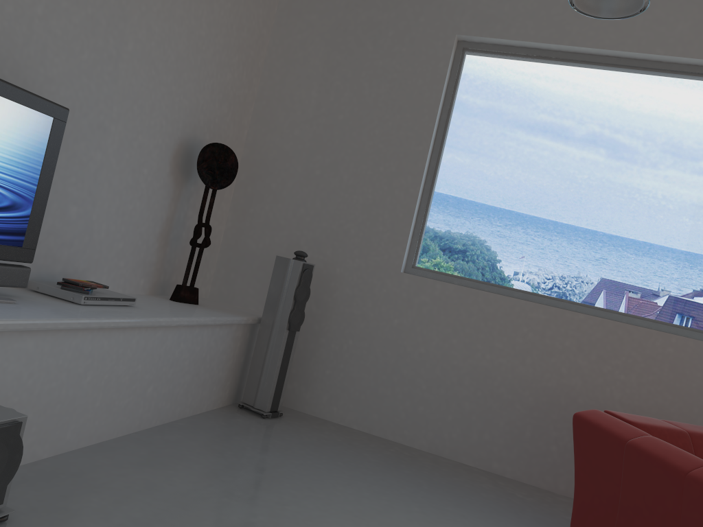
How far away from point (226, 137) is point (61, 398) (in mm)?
2514

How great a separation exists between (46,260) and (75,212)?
31 cm

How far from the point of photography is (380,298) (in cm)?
450

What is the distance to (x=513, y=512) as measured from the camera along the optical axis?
3.45 meters

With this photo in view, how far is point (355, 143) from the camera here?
4652mm

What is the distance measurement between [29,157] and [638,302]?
3719 millimetres

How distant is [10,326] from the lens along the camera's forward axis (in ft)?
7.60

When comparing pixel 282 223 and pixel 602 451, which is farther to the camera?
pixel 282 223

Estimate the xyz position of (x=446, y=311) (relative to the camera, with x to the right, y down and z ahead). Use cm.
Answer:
(68, 34, 434)

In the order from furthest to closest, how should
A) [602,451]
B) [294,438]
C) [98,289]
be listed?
[294,438] → [98,289] → [602,451]

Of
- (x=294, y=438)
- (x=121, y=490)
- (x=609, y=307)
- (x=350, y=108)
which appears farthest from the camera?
(x=350, y=108)

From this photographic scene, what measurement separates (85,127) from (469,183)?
8.57 feet

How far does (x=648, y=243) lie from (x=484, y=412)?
160cm

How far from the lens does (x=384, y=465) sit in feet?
12.4

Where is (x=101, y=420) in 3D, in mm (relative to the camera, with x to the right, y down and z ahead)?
(-1244, 780, 3026)

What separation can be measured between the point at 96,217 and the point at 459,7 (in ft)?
9.72

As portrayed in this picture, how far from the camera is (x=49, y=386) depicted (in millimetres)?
2642

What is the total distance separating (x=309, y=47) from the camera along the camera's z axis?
483 cm

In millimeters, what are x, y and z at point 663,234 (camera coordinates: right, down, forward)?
(2097, -196, 4092)

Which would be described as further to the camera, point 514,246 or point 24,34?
point 514,246

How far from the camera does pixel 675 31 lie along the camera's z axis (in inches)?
159

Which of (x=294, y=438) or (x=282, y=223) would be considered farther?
(x=282, y=223)

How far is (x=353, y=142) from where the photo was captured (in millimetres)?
4659
